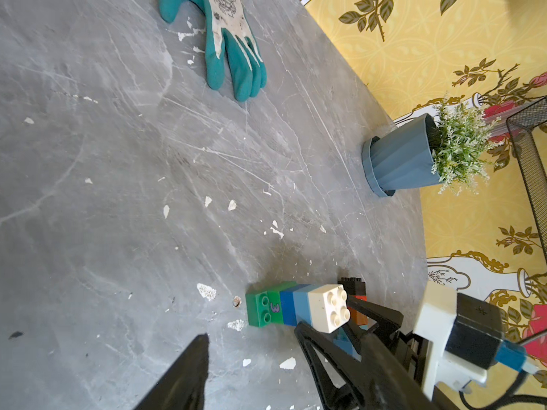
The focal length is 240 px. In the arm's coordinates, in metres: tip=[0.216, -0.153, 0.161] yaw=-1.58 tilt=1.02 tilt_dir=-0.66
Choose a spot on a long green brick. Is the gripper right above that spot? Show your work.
Long green brick: pixel (262, 309)
Where the gripper would land: (151, 316)
Error right in the image ≈ 0.103 m
Error up in the image ≈ 0.000 m
Image right, in the arm's axes = (cos(yaw), sin(yaw)) = (cos(-1.58), sin(-1.58)) = (-0.009, -1.000)
Image up, in the arm's axes = (-sin(yaw), cos(yaw)) = (1.000, -0.009)
Move = error right × image right + error up × image up = 0.103 × (-0.009, -1.000) + 0.000 × (1.000, -0.009) = (-0.001, -0.103) m
New position = tip + move = (0.216, -0.153) + (-0.001, -0.103) = (0.215, -0.256) m
Distance to move = √((-0.001)² + (-0.103)²) = 0.103 m
Lined up (within 0.02 m)? 0.103 ≥ 0.02, so no
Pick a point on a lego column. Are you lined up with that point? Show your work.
Lego column: pixel (302, 307)
Where the gripper would land: (151, 316)
Error right in the image ≈ 0.112 m
Error up in the image ≈ 0.004 m
Image right, in the arm's axes = (cos(yaw), sin(yaw)) = (cos(-1.58), sin(-1.58)) = (-0.009, -1.000)
Image up, in the arm's axes = (-sin(yaw), cos(yaw)) = (1.000, -0.009)
Move = error right × image right + error up × image up = 0.112 × (-0.009, -1.000) + 0.004 × (1.000, -0.009) = (0.003, -0.112) m
New position = tip + move = (0.216, -0.153) + (0.003, -0.112) = (0.219, -0.265) m
Distance to move = √(0.003² + (-0.112)²) = 0.112 m
Lined up (within 0.02 m)? 0.112 ≥ 0.02, so no
